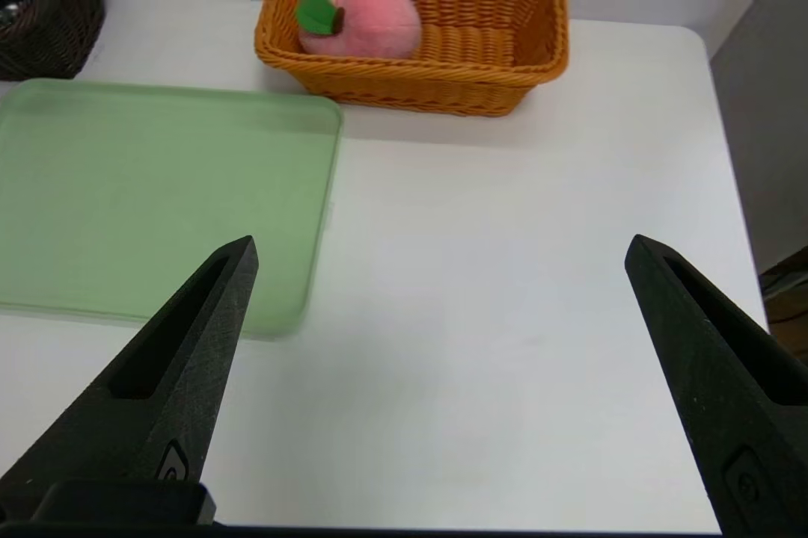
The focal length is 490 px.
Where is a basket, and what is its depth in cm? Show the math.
Position in the image: (484, 74)
Edge pixels: (259, 58), (568, 58)
Size in the image = 568 − 259 = 309 px
Physical size ≈ 27.9 cm
Distance = focal length × physical size / size in the image = 490 × 27.9 / 309 = 44.2 cm
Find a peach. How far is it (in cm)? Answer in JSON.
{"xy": [365, 26], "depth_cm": 42.5}
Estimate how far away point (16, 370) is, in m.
0.412
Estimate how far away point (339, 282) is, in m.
0.440
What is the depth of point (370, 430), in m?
0.387
